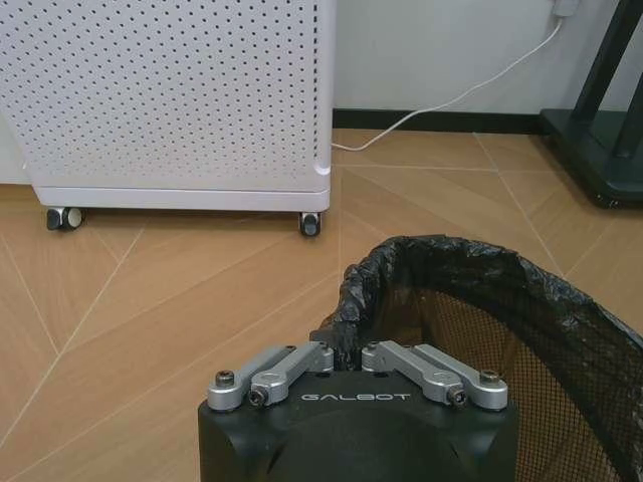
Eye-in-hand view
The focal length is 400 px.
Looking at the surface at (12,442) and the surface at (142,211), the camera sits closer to the surface at (12,442).
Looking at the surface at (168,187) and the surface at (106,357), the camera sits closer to the surface at (106,357).
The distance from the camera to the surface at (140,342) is 581 mm.
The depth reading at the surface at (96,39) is 567 mm.
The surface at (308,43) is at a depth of 566 mm.
